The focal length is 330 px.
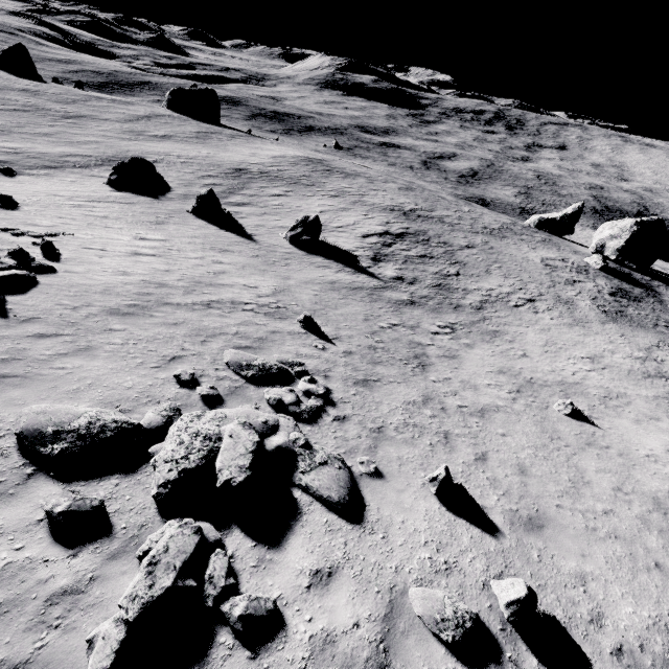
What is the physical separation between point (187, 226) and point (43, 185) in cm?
1553

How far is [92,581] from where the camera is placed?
447cm

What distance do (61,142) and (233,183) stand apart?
24420 millimetres

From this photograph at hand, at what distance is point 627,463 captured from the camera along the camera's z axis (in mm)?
11023

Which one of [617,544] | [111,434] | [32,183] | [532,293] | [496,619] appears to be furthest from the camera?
[32,183]

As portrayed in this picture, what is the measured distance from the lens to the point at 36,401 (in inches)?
273

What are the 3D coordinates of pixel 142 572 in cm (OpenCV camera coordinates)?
(-257, 319, 449)

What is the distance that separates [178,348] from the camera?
1012 cm

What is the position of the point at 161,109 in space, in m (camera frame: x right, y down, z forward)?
(-38.05, -49.54, 73.56)

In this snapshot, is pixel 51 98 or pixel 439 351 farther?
pixel 51 98

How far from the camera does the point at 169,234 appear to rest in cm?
2141

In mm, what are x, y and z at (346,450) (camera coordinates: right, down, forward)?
(298, 2865, 8297)

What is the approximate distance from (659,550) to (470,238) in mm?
32272

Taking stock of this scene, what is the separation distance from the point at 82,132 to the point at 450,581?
66.0 meters

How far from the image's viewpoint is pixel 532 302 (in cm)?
2480

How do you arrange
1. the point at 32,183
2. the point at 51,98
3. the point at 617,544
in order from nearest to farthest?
the point at 617,544, the point at 32,183, the point at 51,98

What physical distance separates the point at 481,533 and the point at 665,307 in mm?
36388

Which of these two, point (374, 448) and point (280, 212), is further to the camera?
point (280, 212)

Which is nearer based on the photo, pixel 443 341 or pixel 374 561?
pixel 374 561

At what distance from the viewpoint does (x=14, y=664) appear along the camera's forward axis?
366cm

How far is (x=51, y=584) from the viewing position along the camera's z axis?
14.2 ft

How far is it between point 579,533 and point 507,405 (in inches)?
209

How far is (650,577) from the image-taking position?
23.6 feet
